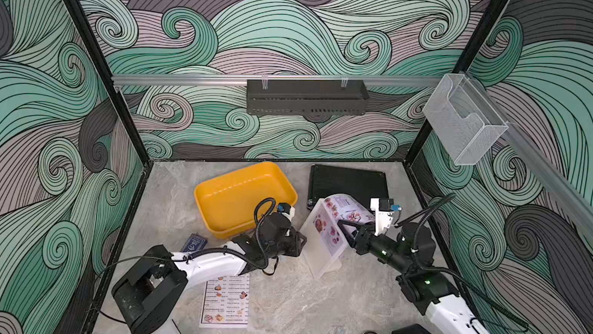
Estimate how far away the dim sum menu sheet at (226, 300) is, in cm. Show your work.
Edge pixels: (202, 300), (249, 300)
True size ≈ 14.4 cm
Apparent size = 249 - 202 = 47 px
Focal length ≈ 280 px
Depth = focal length * true size / apparent size = 280 * 14.4 / 47 = 85.8 cm
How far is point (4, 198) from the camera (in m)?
0.60
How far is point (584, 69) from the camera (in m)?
0.59
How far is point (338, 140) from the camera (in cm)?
121.1
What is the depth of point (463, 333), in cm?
48.1
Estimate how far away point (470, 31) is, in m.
0.86
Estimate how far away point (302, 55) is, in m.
0.92
